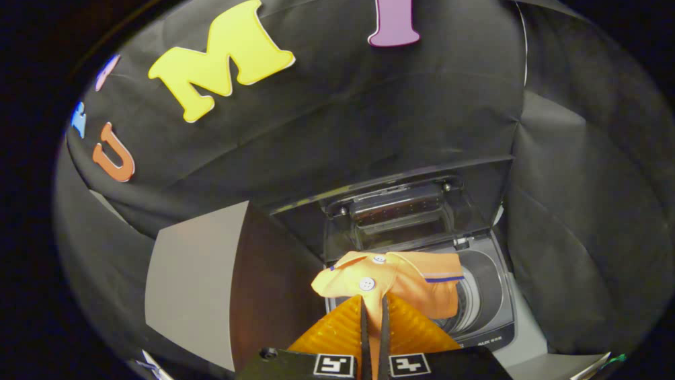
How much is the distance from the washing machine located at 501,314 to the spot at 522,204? Roughly 515 mm.
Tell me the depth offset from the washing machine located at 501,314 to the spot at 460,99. Roughly 282 mm.
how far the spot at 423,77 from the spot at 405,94 Roughly 87 mm.
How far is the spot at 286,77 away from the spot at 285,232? Roughly 421 mm.
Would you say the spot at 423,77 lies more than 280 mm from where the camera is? Yes.
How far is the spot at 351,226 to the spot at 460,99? Roughly 553 mm.
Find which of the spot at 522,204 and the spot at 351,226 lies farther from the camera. The spot at 522,204.
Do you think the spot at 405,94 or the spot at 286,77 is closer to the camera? The spot at 286,77.
